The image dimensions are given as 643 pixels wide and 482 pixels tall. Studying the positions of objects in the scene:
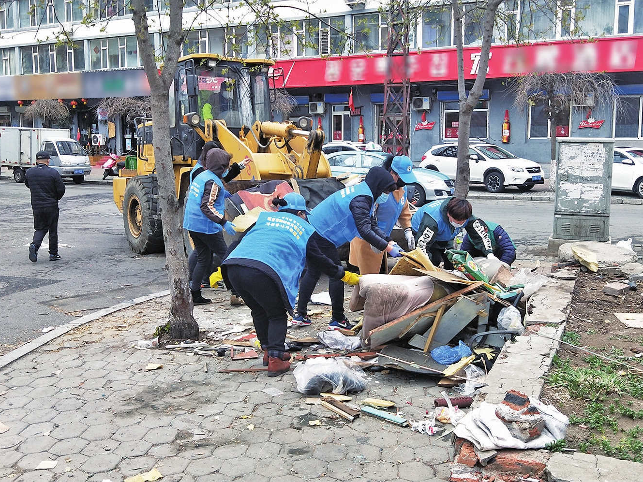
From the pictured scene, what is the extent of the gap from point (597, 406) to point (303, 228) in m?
2.54

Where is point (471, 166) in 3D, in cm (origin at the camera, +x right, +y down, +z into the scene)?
(477, -238, 2140)

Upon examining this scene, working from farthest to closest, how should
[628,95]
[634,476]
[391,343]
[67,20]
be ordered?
[67,20] → [628,95] → [391,343] → [634,476]

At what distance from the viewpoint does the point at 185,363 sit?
5855 mm

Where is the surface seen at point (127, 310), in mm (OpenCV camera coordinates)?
(-2206, 788, 7818)

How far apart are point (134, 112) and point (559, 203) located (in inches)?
1004

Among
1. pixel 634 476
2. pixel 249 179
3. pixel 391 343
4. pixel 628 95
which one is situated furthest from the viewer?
pixel 628 95

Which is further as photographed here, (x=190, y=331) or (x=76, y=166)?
(x=76, y=166)

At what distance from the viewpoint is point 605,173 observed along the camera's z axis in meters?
9.73

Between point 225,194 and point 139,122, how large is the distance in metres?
5.50

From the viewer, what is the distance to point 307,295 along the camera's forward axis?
697 cm

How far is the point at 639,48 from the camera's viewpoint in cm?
2349

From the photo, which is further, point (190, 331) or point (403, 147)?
point (403, 147)

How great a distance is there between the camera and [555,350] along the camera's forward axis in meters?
5.07

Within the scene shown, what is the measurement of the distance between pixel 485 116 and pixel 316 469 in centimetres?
2582

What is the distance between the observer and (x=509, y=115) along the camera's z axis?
88.9ft

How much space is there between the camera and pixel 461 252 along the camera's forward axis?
628 centimetres

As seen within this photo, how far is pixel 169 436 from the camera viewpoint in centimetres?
443

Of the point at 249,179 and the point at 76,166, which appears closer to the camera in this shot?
the point at 249,179

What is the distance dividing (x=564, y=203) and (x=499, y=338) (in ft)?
16.7

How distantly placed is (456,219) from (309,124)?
401cm

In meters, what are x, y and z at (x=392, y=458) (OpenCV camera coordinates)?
(0.42, 1.29, 4.01)

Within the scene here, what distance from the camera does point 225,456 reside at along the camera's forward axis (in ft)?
13.5
